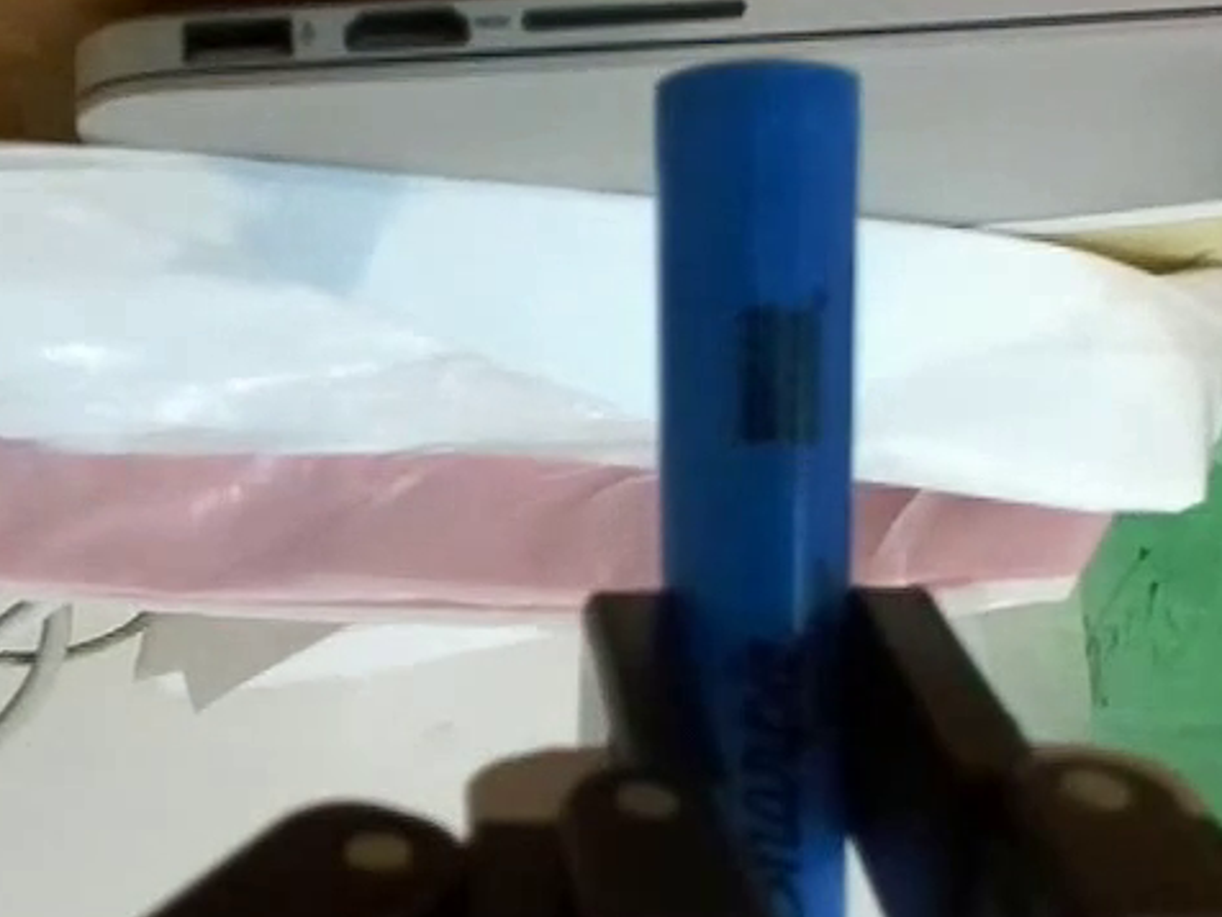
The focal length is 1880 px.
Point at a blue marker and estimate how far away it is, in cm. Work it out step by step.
Position in the image: (750, 116)
Endpoints: (663, 518), (851, 518)
Span in pixels = 851 - 663 = 188 px
True span ≈ 1.6 cm
Depth = focal length · true span / span in pixels = 1880 · 1.6 / 188 = 16.0 cm
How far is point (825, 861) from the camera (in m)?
0.161
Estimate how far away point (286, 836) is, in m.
0.121
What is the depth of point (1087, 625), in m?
0.493
